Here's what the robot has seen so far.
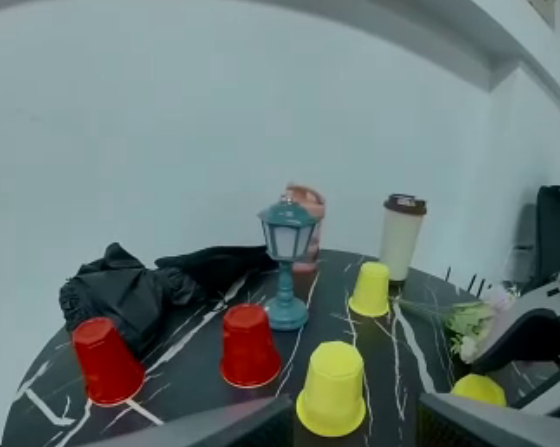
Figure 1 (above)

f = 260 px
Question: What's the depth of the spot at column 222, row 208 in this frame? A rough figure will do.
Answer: Approximately 66 cm.

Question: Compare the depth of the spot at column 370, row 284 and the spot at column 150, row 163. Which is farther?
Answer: The spot at column 150, row 163.

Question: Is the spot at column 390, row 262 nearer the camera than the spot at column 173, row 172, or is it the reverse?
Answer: The spot at column 390, row 262.

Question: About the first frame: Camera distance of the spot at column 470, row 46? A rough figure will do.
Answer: Approximately 71 cm.

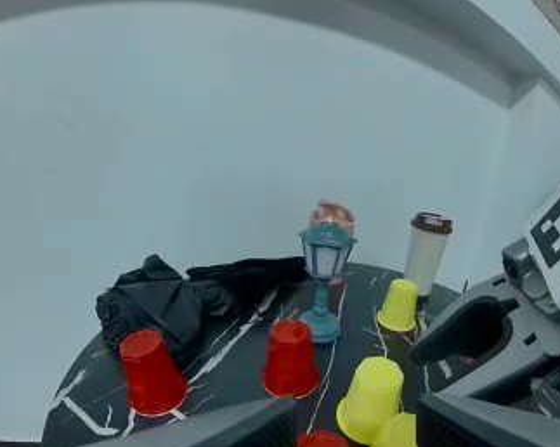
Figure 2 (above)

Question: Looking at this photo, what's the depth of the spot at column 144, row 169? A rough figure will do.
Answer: Approximately 59 cm.

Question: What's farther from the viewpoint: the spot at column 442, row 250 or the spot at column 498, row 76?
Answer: The spot at column 498, row 76.

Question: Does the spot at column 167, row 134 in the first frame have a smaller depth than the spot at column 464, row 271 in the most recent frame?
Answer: Yep.

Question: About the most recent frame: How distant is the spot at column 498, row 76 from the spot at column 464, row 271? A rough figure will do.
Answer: Approximately 82 cm.

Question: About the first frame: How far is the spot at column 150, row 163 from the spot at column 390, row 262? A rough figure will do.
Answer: Approximately 57 cm.

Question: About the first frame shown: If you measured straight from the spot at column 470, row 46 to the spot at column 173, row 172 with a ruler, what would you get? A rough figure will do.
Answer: Approximately 104 cm.

